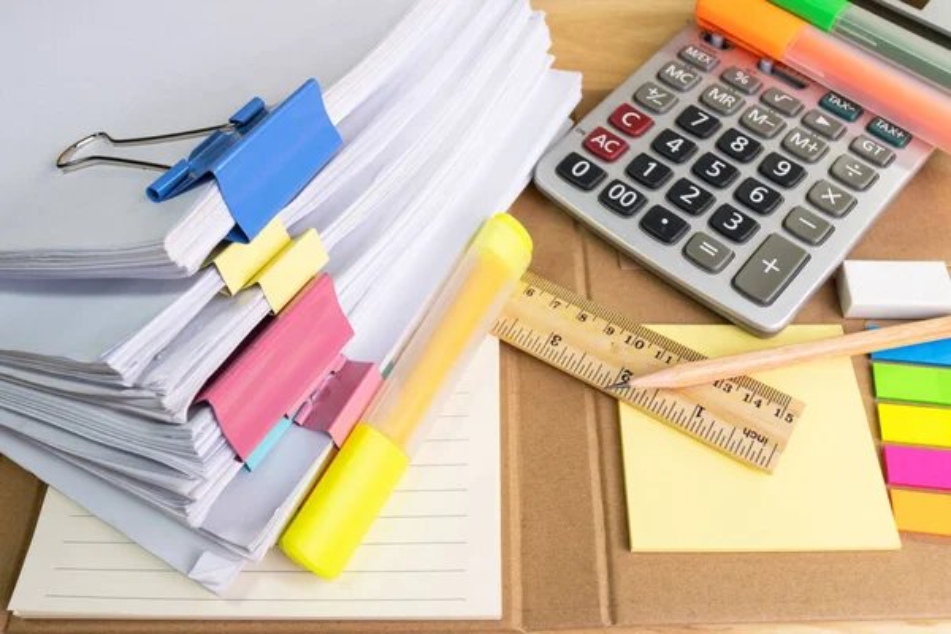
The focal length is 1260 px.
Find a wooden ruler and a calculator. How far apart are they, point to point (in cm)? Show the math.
Wooden ruler: pixel (644, 352), depth: about 39.3 cm
Calculator: pixel (731, 176), depth: about 41.5 cm
Offset in the image plane: about 6.6 cm
Depth offset = 41.5 - 39.3 = 2.2 cm
Total distance = sqrt(offset in the image plane^2 + depth offset^2) = sqrt(6.6^2 + 2.2^2) = 7.0 cm
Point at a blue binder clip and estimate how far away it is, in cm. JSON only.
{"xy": [240, 159], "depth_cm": 31.3}
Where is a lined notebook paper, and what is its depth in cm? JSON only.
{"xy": [376, 580], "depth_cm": 35.7}
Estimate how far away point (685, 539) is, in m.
0.358
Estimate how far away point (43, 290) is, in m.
0.344
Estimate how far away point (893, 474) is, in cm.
36.7
